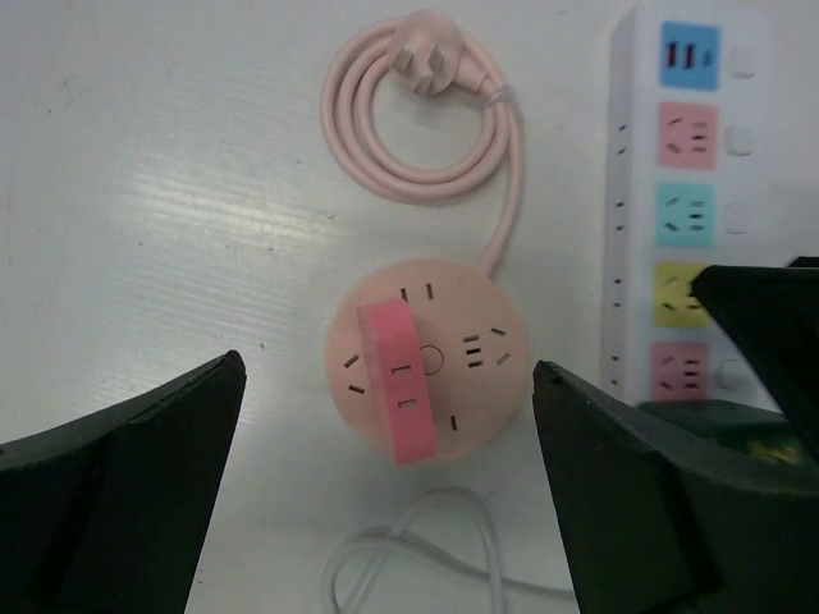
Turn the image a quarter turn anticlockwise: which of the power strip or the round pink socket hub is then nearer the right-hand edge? the round pink socket hub
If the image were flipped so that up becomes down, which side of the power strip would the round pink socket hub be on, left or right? left
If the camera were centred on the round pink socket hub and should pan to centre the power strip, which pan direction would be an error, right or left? left
